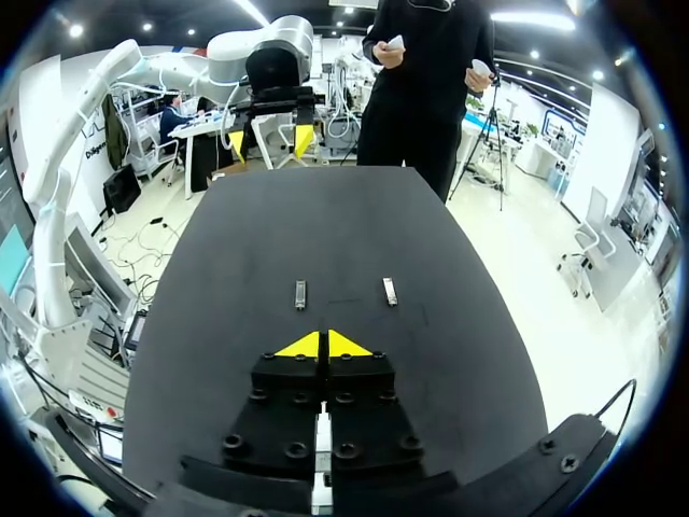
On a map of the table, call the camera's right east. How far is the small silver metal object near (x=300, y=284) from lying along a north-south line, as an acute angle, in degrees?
8
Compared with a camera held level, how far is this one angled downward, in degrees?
47
